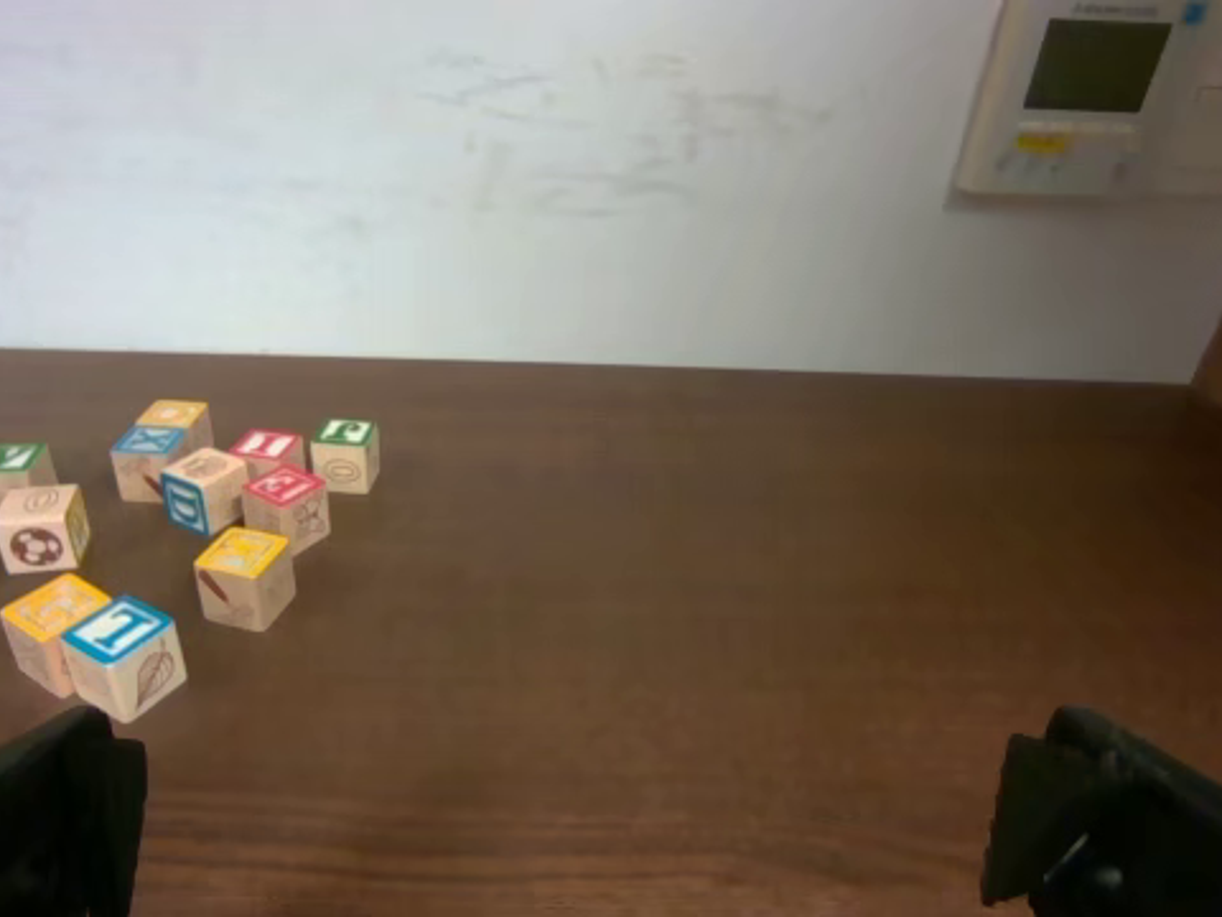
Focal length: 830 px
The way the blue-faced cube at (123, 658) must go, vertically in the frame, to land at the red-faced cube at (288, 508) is up.
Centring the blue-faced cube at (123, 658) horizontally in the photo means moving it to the right.
